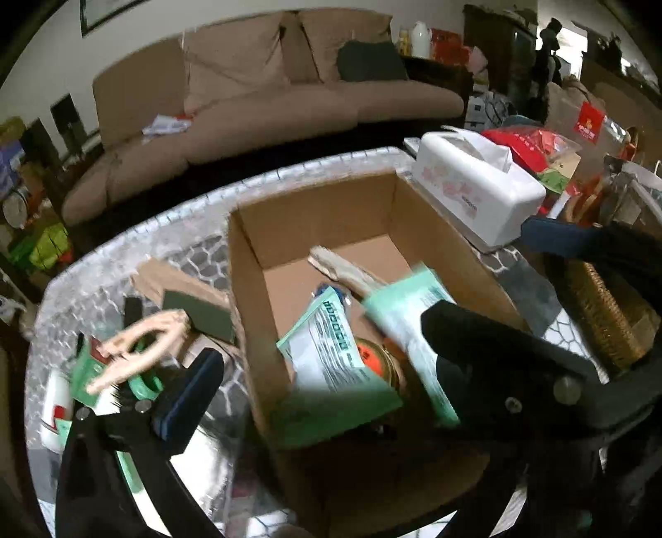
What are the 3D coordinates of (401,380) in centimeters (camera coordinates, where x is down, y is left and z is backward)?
(8.4, -5.8, -19.2)

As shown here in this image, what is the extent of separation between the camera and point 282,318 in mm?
238

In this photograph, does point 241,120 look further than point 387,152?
Yes

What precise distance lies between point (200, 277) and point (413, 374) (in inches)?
9.87

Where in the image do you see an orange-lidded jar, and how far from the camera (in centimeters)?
[372,356], 15.8 centimeters

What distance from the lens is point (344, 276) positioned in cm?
24.1

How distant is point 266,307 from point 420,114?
106.4cm

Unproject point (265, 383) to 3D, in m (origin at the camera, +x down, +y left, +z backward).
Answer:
(0.061, 0.038, -0.136)

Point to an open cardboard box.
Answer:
(248, 298)

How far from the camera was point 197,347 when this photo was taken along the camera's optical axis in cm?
20.1

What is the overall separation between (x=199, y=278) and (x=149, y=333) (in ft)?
0.305

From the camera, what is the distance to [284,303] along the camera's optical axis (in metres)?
0.249

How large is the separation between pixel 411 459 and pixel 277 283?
209mm

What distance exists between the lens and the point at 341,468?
15.4 centimetres

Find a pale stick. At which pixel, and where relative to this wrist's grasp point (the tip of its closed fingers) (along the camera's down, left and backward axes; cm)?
(344, 265), offset (-4.7, -1.3, -11.9)

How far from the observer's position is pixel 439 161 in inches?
10.91

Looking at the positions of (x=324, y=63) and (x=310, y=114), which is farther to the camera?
(x=324, y=63)

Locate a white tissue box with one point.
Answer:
[476,186]

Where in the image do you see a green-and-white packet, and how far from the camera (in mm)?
(331, 360), 149 mm

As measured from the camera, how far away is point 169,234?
33.2 centimetres

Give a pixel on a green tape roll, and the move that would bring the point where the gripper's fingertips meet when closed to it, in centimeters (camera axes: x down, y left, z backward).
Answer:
(145, 383), offset (5.1, 15.0, -2.4)

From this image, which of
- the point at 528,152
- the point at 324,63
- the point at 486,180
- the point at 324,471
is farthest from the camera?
the point at 324,63

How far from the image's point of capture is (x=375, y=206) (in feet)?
0.845
